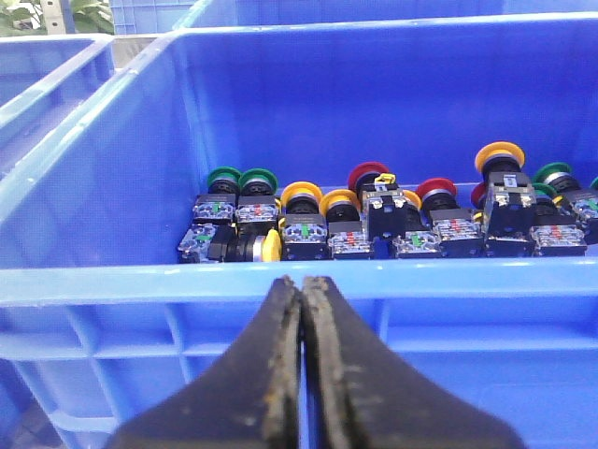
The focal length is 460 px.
From the lens, point (10, 89) is about 16.3 inches away.
distance from point (59, 143) to point (544, 245) is roughly 12.9 inches
Measured in 3D, the distance from point (310, 31) to point (167, 276) is 12.0 inches.
The scene depth at point (167, 276) is 5.2 inches.
In the comparison between point (310, 31) and point (315, 324), the closer to the camera is point (315, 324).
Point (59, 143) has a depth from the camera of 8.4 inches.
Weighing point (533, 403) against point (544, 245) for camera distance, the nearer is point (533, 403).
